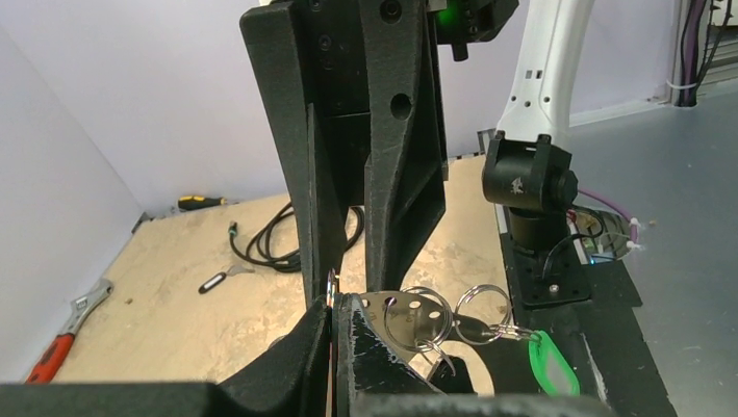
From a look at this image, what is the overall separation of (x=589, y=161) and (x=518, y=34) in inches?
8.57

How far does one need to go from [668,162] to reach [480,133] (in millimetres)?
292

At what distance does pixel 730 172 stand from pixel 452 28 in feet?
1.54

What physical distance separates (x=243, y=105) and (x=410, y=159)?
0.68m

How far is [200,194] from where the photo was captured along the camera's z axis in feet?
3.10

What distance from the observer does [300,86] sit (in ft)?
0.56

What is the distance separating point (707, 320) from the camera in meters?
0.41

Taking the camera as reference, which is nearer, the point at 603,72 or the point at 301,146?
the point at 301,146

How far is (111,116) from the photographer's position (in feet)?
2.79

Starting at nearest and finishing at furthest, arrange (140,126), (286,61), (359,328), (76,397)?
(76,397) < (359,328) < (286,61) < (140,126)

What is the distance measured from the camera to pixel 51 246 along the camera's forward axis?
2.509 feet

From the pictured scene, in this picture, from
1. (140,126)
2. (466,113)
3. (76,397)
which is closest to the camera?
(76,397)

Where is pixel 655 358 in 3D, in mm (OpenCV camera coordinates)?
(255, 133, 392)

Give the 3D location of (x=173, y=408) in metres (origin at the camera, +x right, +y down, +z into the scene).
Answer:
(-0.014, 0.015, 0.032)

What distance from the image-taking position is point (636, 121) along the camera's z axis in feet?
2.24

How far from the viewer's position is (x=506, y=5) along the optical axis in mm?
292

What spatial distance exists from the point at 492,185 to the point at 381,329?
1.160 feet

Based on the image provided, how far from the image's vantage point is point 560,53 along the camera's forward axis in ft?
1.43

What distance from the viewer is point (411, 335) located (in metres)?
0.15

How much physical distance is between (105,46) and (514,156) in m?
0.71

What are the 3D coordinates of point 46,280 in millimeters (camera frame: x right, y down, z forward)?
(-552, 123, 745)

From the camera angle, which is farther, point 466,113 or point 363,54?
point 466,113
